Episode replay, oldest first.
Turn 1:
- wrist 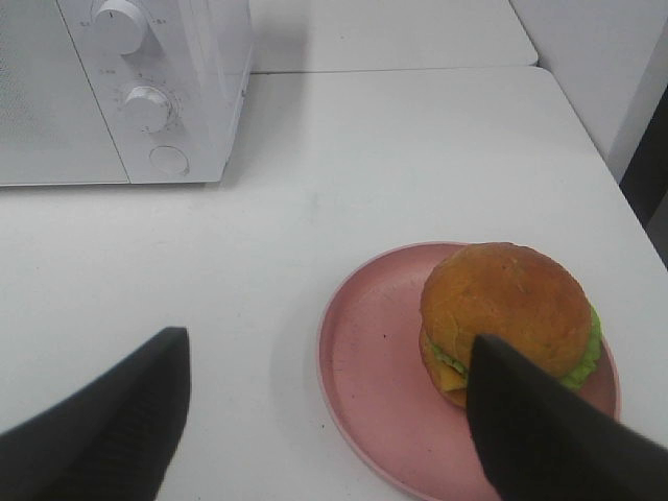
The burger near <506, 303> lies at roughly 29.0 cm from the camera.
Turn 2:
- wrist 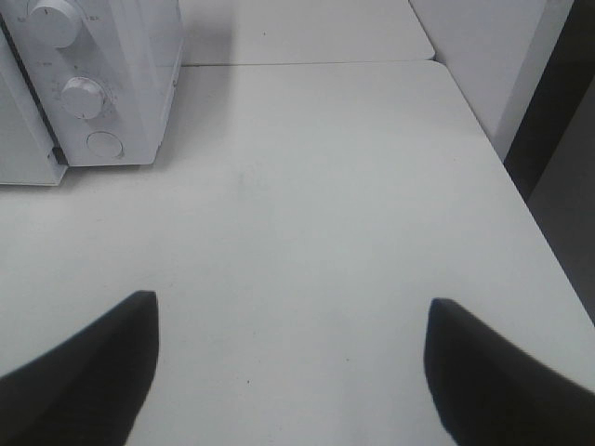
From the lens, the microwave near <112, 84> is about 44.8 cm away.
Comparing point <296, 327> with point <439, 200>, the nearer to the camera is point <296, 327>.
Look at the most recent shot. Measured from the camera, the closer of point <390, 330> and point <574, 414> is point <574, 414>.
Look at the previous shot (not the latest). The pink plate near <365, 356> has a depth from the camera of 39.3 cm.
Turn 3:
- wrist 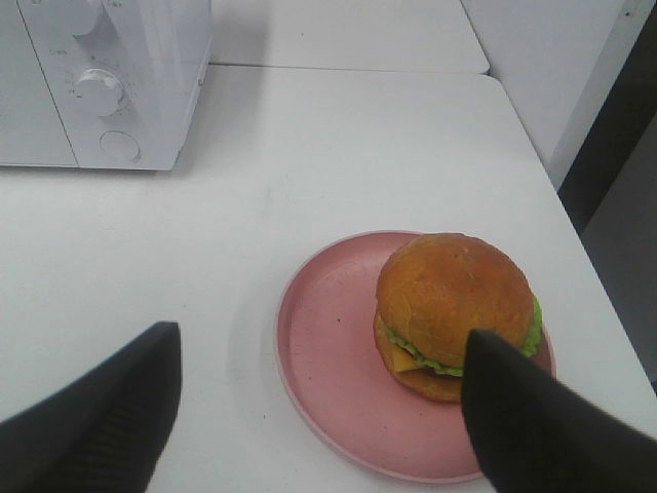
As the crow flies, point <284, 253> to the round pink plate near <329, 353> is 11.4 cm.
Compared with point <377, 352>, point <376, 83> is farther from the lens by 28.5 cm.
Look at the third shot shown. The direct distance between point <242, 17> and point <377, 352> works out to 59.9 cm.
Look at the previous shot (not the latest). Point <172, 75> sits 62.1 cm from the camera.
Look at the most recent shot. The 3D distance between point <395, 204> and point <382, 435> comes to 23.6 cm.
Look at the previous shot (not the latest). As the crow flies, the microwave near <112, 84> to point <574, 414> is 46.0 cm.
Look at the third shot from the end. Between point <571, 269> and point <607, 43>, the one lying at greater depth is point <607, 43>.
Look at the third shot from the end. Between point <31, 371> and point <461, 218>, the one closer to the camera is point <31, 371>.
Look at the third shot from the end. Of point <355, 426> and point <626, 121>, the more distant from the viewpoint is point <626, 121>.
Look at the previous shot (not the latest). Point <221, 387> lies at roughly 35.7 cm from the camera.
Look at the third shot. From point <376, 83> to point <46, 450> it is 65.3 cm.
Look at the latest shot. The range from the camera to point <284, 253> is 46.5 cm.
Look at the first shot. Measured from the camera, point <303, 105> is 64.9 cm away.
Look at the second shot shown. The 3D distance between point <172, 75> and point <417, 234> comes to 38.4 cm.
